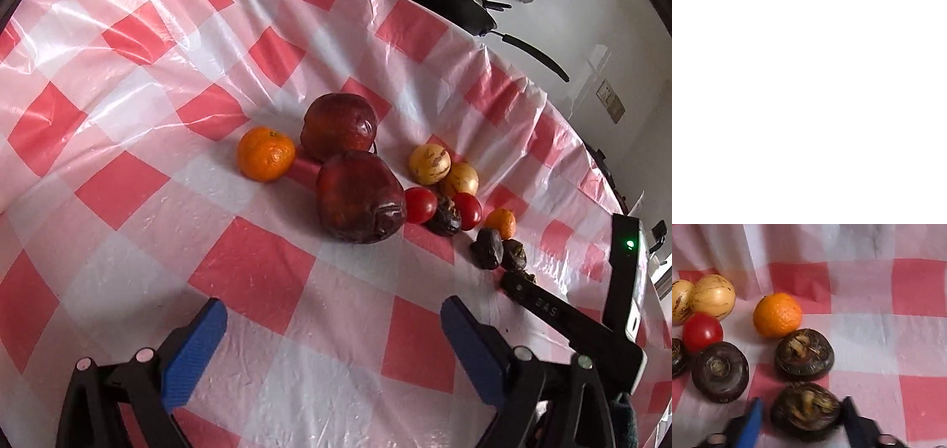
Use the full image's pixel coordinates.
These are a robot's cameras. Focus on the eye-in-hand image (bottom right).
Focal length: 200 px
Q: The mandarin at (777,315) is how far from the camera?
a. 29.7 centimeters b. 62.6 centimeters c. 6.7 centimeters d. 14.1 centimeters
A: d
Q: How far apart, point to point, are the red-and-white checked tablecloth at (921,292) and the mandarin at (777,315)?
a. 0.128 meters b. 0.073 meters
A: a
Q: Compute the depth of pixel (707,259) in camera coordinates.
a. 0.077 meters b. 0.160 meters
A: b
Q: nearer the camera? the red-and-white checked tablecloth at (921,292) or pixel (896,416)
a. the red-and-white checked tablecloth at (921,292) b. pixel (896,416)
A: b
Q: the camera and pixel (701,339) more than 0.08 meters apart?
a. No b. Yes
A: b
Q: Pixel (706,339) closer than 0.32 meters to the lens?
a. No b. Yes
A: b
